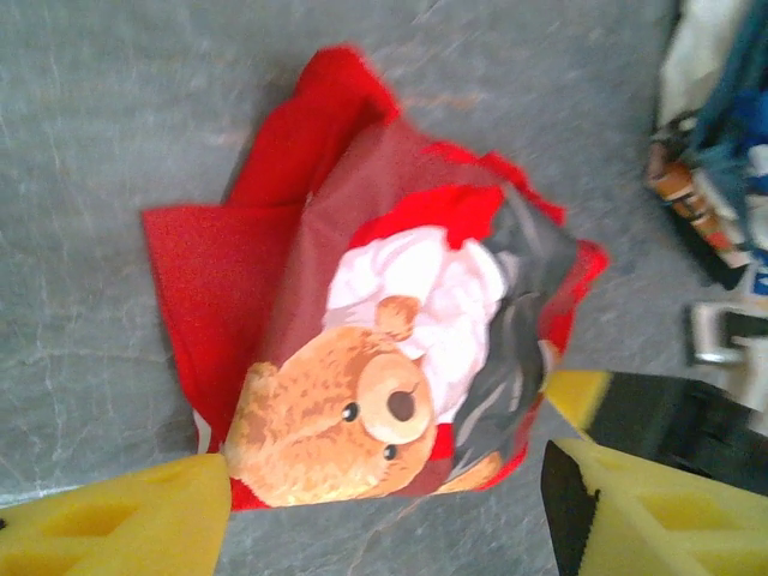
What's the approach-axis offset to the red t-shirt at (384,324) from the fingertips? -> 4.9 inches
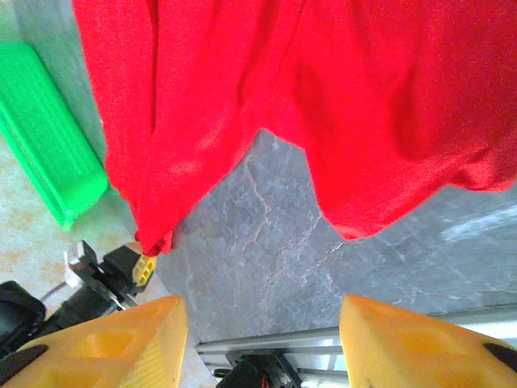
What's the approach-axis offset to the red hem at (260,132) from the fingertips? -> 6.8 inches
